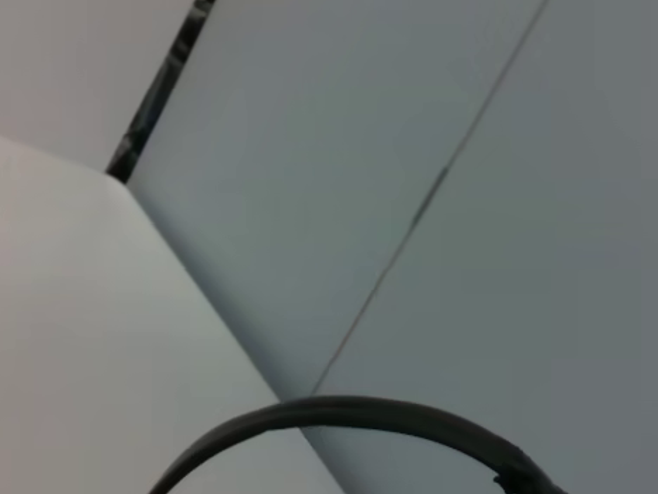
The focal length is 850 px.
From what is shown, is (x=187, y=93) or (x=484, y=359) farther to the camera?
(x=187, y=93)

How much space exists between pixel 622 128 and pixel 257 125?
359mm

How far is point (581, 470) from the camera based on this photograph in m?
0.43

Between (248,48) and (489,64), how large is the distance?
300mm

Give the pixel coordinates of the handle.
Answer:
(346, 411)

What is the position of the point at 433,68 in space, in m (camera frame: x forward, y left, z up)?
(0.585, -0.072, 0.123)

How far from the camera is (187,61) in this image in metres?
0.86

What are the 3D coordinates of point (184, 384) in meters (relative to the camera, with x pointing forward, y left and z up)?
(0.553, 0.092, -0.088)

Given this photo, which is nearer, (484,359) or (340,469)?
(484,359)

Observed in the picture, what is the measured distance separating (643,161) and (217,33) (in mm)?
501

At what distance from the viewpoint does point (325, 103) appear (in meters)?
0.67

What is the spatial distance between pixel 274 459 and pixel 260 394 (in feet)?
0.25

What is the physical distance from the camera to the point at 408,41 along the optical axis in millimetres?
612

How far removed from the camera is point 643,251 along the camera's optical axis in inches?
16.93

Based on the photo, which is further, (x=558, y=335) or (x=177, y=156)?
(x=177, y=156)

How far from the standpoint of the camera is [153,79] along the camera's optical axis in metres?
0.84

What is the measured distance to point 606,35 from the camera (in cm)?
48.0

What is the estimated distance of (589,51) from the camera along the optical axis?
1.596 feet
